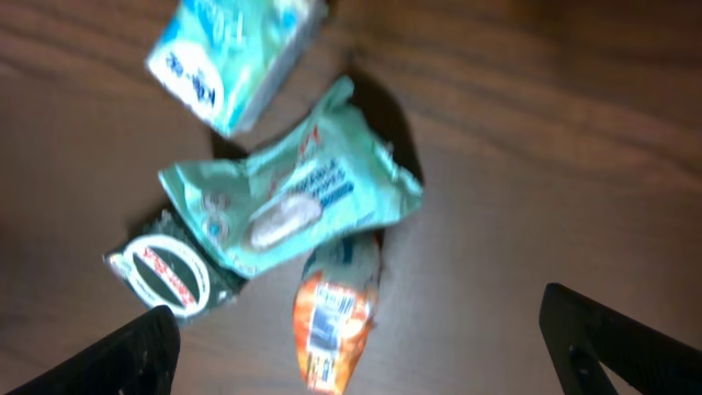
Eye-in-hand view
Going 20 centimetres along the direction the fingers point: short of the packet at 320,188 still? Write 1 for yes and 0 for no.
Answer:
0
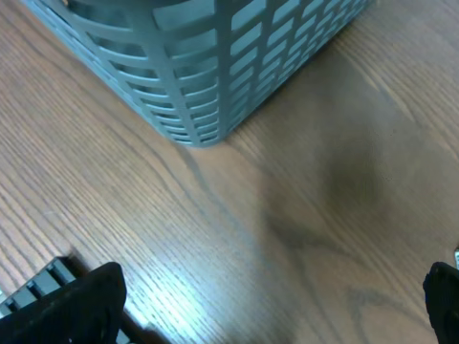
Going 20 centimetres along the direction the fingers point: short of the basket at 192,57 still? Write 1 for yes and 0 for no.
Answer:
0
